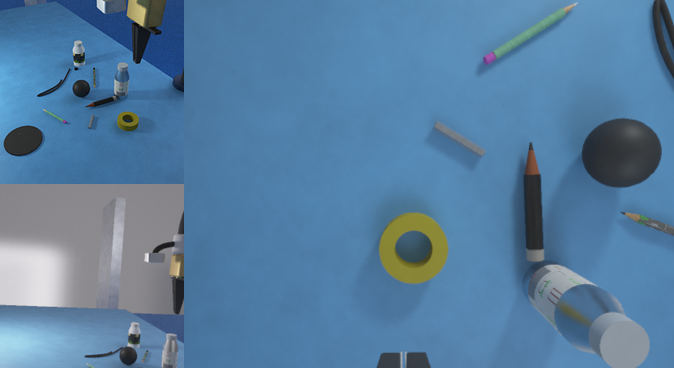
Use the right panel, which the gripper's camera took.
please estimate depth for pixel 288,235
About 12.5 in.
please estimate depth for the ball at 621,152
About 11.2 in.
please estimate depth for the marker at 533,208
About 12.6 in.
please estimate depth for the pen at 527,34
About 12.6 in.
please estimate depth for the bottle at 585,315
About 9.5 in.
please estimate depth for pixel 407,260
About 12.9 in.
